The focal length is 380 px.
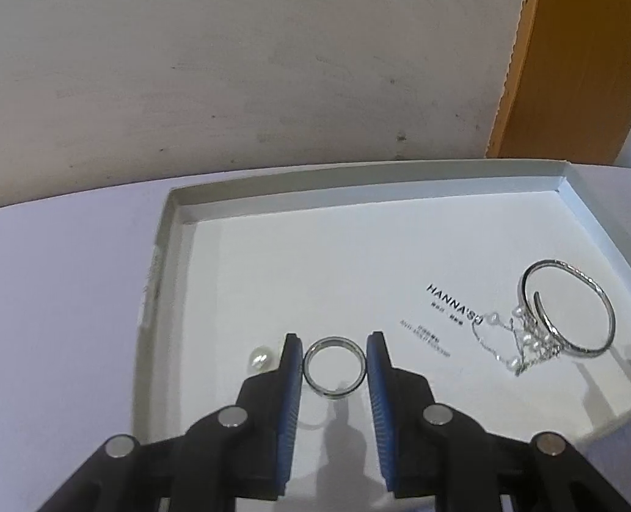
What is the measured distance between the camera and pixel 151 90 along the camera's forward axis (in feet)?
0.788

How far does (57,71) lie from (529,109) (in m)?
0.377

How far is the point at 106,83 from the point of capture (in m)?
0.228

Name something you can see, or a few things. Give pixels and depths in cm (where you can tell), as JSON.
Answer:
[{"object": "pale lilac table", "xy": [32, 344], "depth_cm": 17.8}, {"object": "shallow white box lid", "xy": [575, 216], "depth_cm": 24.2}, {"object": "single pearl", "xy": [258, 360], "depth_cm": 17.5}, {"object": "plain ring", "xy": [334, 367]}, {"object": "bangle", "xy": [569, 307]}, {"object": "fine pearl chain", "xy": [517, 338]}]

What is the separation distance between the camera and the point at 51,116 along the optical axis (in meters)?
0.237

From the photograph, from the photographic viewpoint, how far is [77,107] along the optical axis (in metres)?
0.237

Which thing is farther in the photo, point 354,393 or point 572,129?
point 572,129

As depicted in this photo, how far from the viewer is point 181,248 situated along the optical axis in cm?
22.5

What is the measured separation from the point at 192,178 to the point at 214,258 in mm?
93

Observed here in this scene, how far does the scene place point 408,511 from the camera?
12.6 cm

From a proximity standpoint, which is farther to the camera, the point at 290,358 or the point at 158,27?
the point at 158,27

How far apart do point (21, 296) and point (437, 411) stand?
0.266 meters

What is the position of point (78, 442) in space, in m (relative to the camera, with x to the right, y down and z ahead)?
(-0.120, 0.092, 0.143)

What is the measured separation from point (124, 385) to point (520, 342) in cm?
20.8

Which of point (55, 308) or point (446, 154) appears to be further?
point (446, 154)

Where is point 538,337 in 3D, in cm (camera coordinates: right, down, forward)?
(12.2, 4.5, 17.7)

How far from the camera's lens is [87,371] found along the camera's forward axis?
6.70 inches

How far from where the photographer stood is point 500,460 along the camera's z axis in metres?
0.063
